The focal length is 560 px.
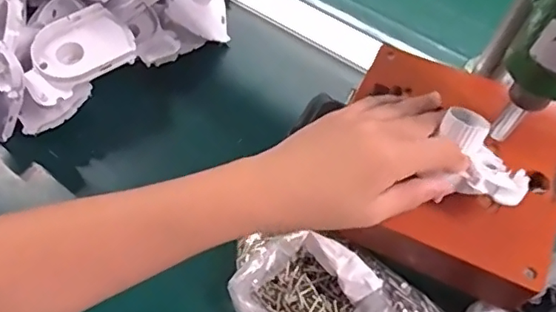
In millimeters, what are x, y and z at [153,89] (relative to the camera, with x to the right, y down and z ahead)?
(-114, -61, 492)

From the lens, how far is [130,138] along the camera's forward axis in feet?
1.55

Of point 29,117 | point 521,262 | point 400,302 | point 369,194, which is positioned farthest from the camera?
point 29,117

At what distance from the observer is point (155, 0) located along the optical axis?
1.654ft

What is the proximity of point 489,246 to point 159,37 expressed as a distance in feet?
1.04

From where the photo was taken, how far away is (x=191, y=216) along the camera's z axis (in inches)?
12.93

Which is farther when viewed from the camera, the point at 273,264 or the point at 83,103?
the point at 83,103

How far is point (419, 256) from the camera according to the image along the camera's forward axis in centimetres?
41.0

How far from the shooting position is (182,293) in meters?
0.41

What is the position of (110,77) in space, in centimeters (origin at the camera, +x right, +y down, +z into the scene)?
(-15.1, -7.1, 48.0)

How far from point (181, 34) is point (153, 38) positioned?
2.6cm

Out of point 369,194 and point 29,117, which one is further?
point 29,117

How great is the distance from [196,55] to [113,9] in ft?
0.28

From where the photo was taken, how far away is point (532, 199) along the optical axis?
395 mm

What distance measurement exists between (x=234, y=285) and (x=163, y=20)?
0.25 meters

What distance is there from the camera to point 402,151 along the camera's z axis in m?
0.33

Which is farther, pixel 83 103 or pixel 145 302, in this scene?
pixel 83 103

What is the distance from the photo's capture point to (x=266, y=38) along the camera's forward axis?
1.827ft

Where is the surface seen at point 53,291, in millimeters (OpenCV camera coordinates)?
(-133, 81, 315)

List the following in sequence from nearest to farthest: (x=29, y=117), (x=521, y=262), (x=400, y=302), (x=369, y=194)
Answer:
(x=369, y=194) → (x=521, y=262) → (x=400, y=302) → (x=29, y=117)

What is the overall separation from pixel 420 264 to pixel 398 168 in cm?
11.3

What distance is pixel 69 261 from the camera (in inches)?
12.46

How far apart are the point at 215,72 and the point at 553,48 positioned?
0.30 m
